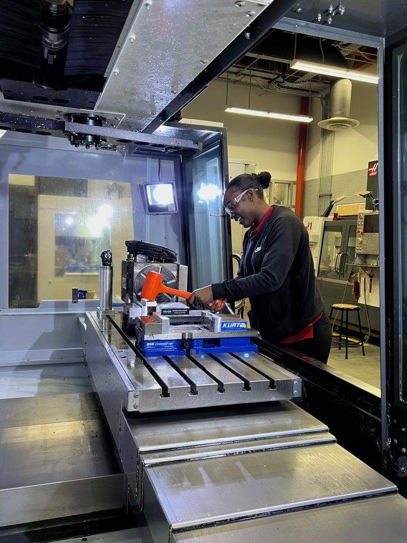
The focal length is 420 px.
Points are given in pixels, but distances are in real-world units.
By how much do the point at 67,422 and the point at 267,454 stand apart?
0.91 metres

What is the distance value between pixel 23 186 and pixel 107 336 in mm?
1584

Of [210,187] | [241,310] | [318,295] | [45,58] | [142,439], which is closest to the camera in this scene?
[142,439]

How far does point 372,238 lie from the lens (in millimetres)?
4492

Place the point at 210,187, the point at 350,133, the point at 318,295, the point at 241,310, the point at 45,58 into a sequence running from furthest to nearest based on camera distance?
the point at 350,133
the point at 241,310
the point at 210,187
the point at 318,295
the point at 45,58

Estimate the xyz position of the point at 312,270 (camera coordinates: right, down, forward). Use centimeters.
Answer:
(46, -1, 176)

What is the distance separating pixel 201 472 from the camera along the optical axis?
862 millimetres

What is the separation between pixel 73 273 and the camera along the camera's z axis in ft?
9.39

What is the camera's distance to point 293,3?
0.91m

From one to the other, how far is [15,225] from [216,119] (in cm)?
507

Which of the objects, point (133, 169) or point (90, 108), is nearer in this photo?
point (90, 108)

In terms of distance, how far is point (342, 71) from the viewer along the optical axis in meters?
4.25

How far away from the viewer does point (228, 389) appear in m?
1.10

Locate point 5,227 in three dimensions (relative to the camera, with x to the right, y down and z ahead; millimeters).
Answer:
(-1275, -282, 2676)

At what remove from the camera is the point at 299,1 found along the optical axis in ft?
3.20

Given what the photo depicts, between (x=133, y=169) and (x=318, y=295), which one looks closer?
(x=318, y=295)

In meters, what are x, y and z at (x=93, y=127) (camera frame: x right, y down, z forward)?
(-0.41, -0.54, 1.55)

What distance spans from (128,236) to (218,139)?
95 cm

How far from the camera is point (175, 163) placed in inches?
120

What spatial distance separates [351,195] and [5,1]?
6.12m

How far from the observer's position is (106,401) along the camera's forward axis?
4.36 feet

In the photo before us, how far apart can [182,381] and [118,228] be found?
2.00m
